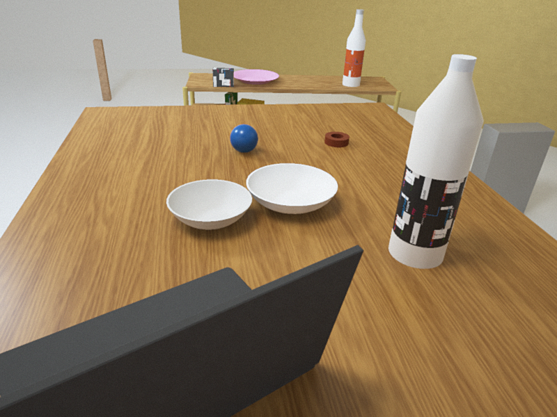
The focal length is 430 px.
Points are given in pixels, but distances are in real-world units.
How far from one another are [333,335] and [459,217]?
0.407 meters

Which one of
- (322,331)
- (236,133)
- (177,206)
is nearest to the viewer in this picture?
(322,331)

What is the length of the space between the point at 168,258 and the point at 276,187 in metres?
0.286

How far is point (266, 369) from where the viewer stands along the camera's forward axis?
42.6 centimetres

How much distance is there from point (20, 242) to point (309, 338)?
52.1cm

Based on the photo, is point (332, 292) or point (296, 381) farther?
point (296, 381)

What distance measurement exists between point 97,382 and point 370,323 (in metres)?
0.382

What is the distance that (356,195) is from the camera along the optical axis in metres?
0.876

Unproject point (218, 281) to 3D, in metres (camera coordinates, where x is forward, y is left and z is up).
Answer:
(0.615, 0.085, -0.104)

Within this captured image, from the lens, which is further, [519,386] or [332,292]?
[519,386]

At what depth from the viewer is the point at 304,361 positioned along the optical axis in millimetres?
474

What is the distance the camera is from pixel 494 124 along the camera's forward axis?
220.6cm

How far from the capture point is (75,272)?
2.097 ft

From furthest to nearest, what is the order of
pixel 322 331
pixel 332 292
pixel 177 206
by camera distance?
pixel 177 206 → pixel 322 331 → pixel 332 292

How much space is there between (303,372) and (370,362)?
0.084m

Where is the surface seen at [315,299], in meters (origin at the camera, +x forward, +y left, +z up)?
(0.391, -0.034, -0.082)

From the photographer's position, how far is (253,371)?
1.346 ft

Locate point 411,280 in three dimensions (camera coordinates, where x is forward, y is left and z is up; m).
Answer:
(0.653, -0.200, -0.108)

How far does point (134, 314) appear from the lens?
21.82 inches

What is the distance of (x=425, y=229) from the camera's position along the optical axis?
642 mm

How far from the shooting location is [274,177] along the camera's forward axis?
88.5 centimetres

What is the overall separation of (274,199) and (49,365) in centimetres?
47.8

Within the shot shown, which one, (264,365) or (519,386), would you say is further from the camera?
(519,386)
